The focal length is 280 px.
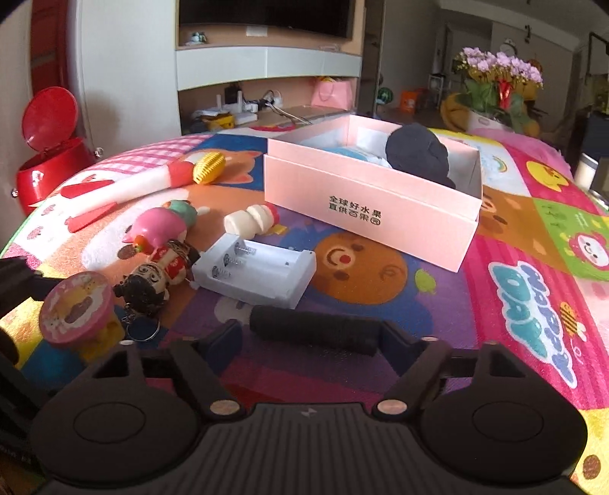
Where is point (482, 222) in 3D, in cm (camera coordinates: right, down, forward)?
(20.4, -3.9, 28.6)

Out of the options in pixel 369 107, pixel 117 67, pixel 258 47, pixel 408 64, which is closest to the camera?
pixel 117 67

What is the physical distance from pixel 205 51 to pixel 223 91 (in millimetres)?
497

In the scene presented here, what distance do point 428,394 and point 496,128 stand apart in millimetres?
1230

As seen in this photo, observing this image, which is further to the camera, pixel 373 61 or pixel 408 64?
pixel 408 64

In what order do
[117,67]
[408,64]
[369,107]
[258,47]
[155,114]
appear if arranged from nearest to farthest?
1. [117,67]
2. [155,114]
3. [258,47]
4. [369,107]
5. [408,64]

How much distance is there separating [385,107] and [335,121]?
3.094 m

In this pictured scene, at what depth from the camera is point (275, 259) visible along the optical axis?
0.194 m

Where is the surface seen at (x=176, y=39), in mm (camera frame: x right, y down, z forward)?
(-549, -903, 826)

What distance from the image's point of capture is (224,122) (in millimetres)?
1356

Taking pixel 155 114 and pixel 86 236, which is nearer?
pixel 86 236

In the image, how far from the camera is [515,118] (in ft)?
2.647

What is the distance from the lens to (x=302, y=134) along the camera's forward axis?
11.23 inches

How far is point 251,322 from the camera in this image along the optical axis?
0.152m

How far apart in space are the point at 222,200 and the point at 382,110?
317.3 centimetres

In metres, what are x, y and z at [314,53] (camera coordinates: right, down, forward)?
(0.041, -1.339, 1.523)

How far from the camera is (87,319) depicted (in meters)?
0.109

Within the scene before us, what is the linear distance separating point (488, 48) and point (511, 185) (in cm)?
564.3

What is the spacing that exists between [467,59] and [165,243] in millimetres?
1352

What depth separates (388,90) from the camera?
2.476m

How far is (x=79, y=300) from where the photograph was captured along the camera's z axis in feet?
0.383

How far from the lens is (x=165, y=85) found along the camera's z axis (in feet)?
3.015

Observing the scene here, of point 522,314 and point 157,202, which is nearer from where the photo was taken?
point 522,314
